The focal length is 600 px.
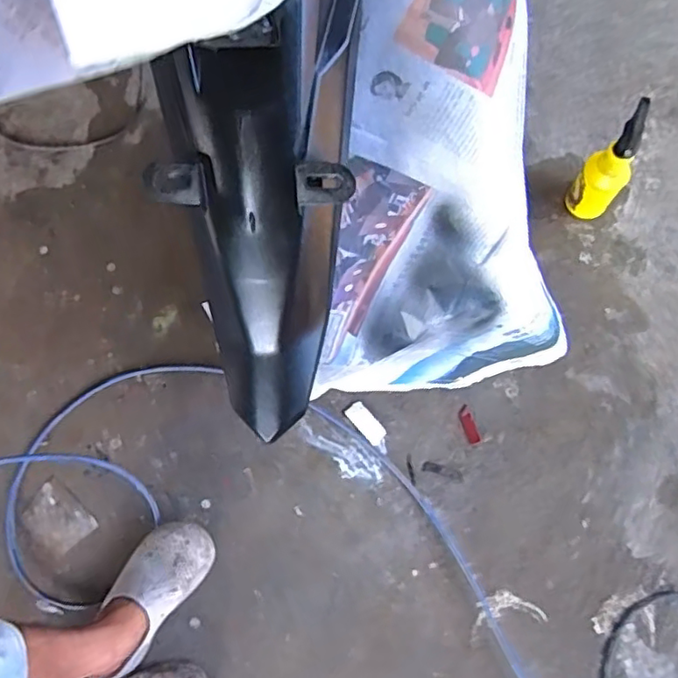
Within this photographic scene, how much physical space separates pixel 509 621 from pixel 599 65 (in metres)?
1.11

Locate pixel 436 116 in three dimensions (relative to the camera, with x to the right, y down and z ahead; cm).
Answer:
(9.2, -20.9, 56.7)

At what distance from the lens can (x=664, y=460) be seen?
1044 millimetres

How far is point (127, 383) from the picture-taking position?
1115 millimetres

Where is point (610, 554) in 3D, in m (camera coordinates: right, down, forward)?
(0.453, 0.361, 1.010)

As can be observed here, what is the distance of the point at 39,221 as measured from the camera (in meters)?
1.21

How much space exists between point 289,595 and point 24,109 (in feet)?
3.73

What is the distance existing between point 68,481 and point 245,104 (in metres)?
0.88

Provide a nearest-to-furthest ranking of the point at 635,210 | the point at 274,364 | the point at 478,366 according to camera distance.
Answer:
the point at 274,364 < the point at 478,366 < the point at 635,210

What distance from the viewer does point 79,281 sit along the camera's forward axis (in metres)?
1.17

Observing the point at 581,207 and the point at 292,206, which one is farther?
the point at 581,207

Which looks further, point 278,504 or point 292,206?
point 278,504

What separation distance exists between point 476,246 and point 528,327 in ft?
0.58

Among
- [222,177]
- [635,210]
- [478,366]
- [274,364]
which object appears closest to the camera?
[222,177]

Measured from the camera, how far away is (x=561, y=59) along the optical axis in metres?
1.27

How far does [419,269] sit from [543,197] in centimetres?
61.1

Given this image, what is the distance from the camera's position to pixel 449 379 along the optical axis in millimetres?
984

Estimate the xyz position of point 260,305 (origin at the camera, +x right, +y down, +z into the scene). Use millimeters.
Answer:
(-66, -28, 509)

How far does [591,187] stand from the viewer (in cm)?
106.9

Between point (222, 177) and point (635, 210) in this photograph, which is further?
point (635, 210)

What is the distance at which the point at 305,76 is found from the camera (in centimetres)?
43.4

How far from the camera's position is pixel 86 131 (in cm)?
127.2

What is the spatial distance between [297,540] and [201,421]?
0.874 ft
